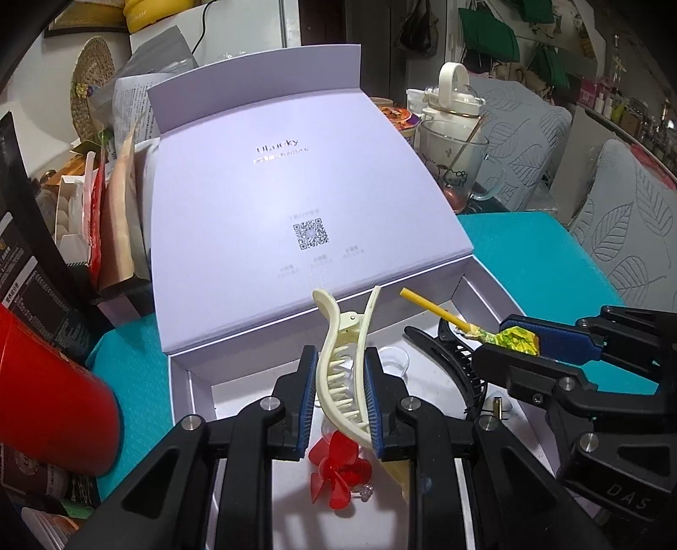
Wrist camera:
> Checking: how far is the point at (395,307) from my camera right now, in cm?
Approximately 17.9 cm.
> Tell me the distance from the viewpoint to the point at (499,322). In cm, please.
16.0 cm from the camera.
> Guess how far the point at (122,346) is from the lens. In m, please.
Its depth is about 0.180 m.
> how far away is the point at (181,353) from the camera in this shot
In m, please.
It's 0.131 m away.
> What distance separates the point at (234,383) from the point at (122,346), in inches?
About 5.1 in.
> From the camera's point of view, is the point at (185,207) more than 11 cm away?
Yes.
